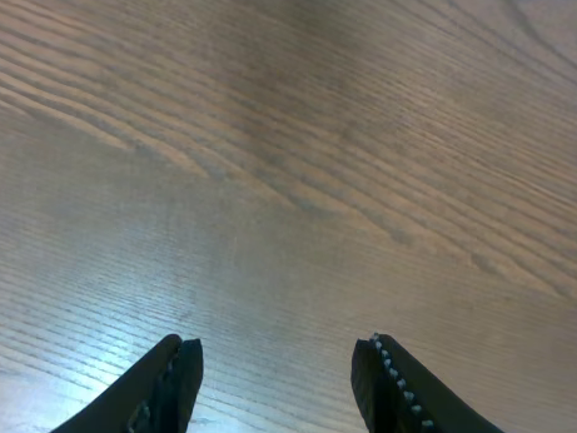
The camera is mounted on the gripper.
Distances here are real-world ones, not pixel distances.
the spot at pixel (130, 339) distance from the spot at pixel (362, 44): 31 centimeters
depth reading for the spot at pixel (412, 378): 7 centimeters
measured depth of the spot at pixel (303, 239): 34 centimeters
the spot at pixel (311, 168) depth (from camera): 34 centimeters
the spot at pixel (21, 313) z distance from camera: 29 centimeters
